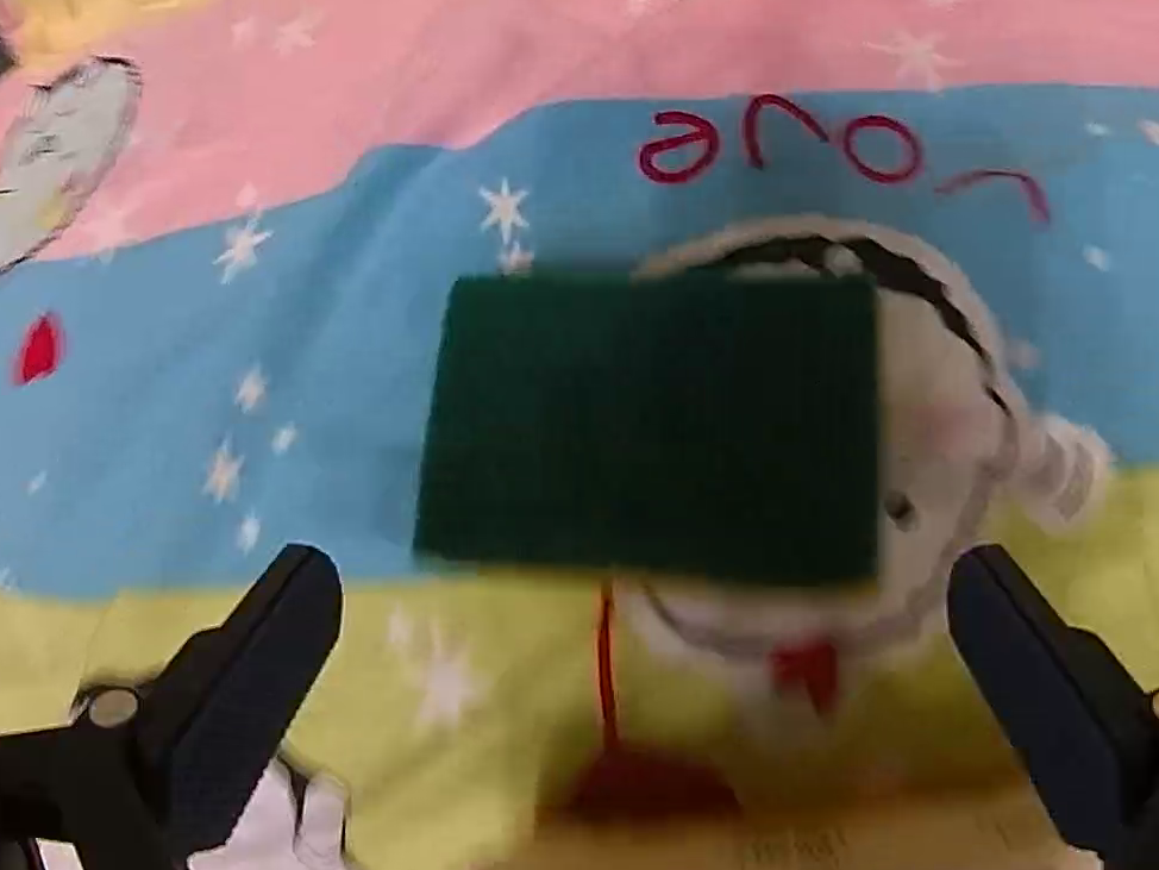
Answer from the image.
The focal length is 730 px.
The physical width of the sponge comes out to 5.5 cm.
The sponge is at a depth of 13.0 cm.
